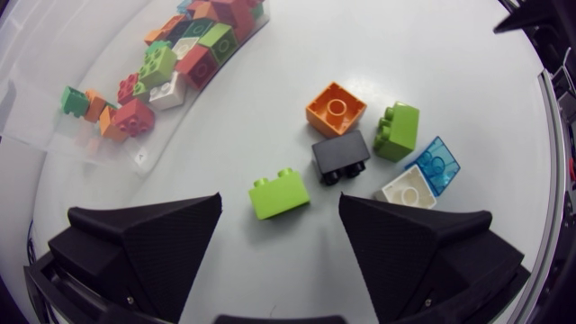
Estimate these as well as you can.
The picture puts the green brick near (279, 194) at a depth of 112 millimeters.
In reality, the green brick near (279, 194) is 18 millimeters wide.
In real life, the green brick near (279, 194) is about 31 millimeters long.
